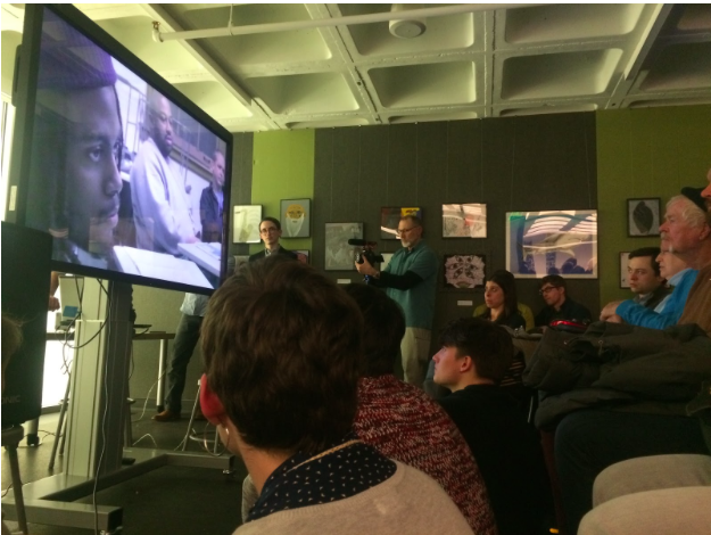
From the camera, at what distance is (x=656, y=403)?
60.1 inches

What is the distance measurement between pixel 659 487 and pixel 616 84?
371 cm

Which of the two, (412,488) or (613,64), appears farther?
(613,64)

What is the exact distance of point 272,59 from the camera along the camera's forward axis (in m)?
3.96

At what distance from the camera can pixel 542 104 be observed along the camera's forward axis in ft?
14.7

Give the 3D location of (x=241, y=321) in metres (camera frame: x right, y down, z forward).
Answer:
(-0.13, 0.06, 0.65)

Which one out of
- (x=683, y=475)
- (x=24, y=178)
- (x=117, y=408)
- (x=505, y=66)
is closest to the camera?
(x=683, y=475)

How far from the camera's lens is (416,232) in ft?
12.9

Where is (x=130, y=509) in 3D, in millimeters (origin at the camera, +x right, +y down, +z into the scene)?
(-917, 984, 2260)

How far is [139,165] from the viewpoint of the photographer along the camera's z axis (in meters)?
2.34

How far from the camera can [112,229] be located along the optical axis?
218cm

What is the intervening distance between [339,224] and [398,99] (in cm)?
121

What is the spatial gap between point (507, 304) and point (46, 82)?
9.64 feet

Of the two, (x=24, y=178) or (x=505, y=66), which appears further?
(x=505, y=66)

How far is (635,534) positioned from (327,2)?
3091 mm

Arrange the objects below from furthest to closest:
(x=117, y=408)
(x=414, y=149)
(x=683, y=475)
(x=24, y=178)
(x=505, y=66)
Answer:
1. (x=414, y=149)
2. (x=505, y=66)
3. (x=117, y=408)
4. (x=24, y=178)
5. (x=683, y=475)

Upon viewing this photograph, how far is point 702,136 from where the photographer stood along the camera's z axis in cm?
446

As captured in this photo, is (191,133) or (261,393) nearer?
(261,393)

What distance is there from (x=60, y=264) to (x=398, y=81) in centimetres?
328

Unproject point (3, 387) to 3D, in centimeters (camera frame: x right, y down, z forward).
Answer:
(-90, 31, 142)

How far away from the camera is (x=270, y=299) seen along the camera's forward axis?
2.15ft

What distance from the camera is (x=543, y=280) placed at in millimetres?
4469

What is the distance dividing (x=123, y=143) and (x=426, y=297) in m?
2.34
